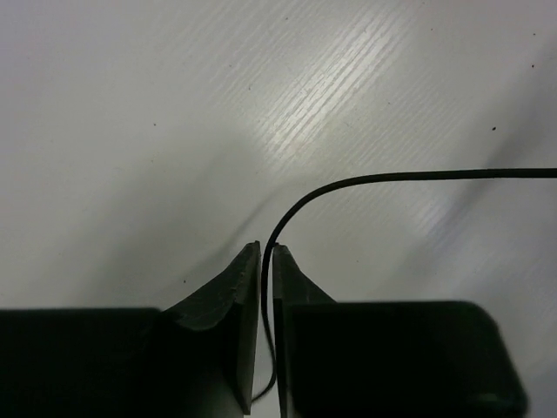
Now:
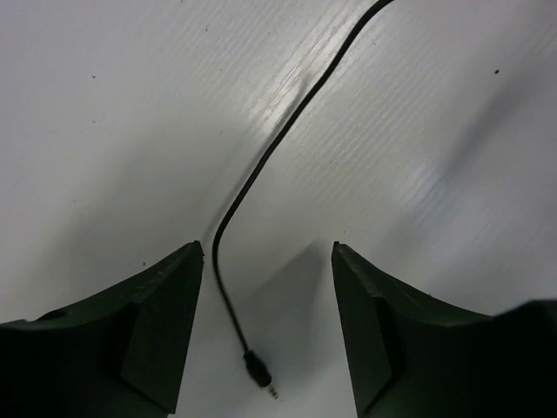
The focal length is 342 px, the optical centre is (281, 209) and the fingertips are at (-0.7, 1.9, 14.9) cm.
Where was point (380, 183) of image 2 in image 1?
[390, 219]
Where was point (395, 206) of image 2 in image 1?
[402, 239]
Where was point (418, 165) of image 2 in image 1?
[424, 206]
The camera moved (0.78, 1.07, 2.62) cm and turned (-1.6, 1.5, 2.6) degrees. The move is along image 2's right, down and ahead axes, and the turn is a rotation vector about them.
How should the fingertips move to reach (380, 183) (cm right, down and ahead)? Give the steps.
Same point in image 1: (390, 219)
Lens distortion: small
With the camera's turn undone = (390, 219) rotated by (1.6, -1.5, -2.6) degrees = (380, 205)
Shift in y = 205 - 183 = 22 px
Pixels from centre = 205 - 209 = -4 px
Depth = (focal length × move down - pixels from centre × move ahead) / shift = (342 × 1.07 - (-4) × 2.62) / 22 = (365.94 - (-10.48)) / 22 = 376.42 / 22 = 17.1 cm
Right of the camera = (x - centre x) × depth / focal length = (380 - 281) × 17.1 / 342 = 5.0 cm
Down from the camera = (y - centre y) × depth / focal length = (183 - 209) × 17.1 / 342 = -1.3 cm
From the fingertips = (right, down, depth) - fingertips = (5.0, -1.3, 17.1) - (-0.7, 1.9, 14.9) = (5.7, -3.2, 2.2) cm
Between the fingers? no
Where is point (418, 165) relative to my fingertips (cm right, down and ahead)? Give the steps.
Same point in image 1: (424, 206)
Lens distortion: small
With the camera's turn undone = (424, 206) rotated by (1.6, -1.5, -2.6) degrees = (413, 190)
Shift in y = 190 - 165 = 25 px
Pixels from centre = 190 - 209 = -19 px
Depth = (focal length × move down - pixels from centre × move ahead) / shift = (342 × 1.07 - (-19) × 2.62) / 25 = (365.94 - (-49.78)) / 25 = 415.72 / 25 = 16.6 cm
Right of the camera = (x - centre x) × depth / focal length = (418 - 281) × 16.6 / 342 = 6.6 cm
Down from the camera = (y - centre y) × depth / focal length = (165 - 209) × 16.6 / 342 = -2.1 cm
From the fingertips = (right, down, depth) - fingertips = (6.6, -2.1, 16.6) - (-0.7, 1.9, 14.9) = (7.3, -4.0, 1.7) cm
Between the fingers? no
